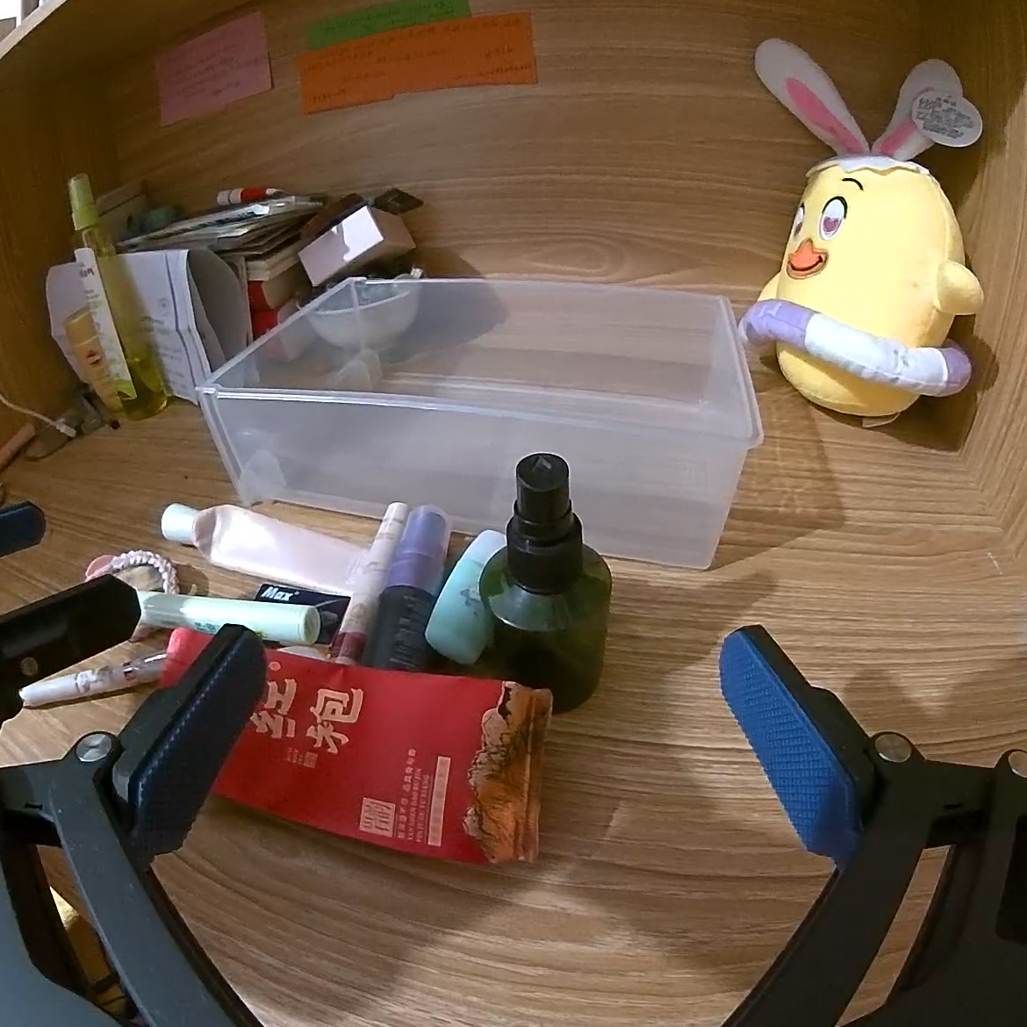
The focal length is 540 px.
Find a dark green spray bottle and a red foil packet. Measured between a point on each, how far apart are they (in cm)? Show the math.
Dark green spray bottle: at (545, 588), depth ≈ 15.4 cm
Red foil packet: at (413, 763), depth ≈ 13.6 cm
Offset in the image plane ≈ 6.0 cm
Depth offset = 15.4 - 13.6 = 1.8 cm
Total distance = sqrt(offset in the image plane^2 + depth offset^2) = sqrt(6.0^2 + 1.8^2) = 6.3 cm
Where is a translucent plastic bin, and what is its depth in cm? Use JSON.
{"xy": [384, 358], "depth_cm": 39.0}
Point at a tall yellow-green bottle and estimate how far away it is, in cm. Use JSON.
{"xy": [116, 307], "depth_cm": 34.4}
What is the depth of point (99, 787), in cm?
5.4
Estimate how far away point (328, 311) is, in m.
0.338
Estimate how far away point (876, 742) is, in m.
0.063
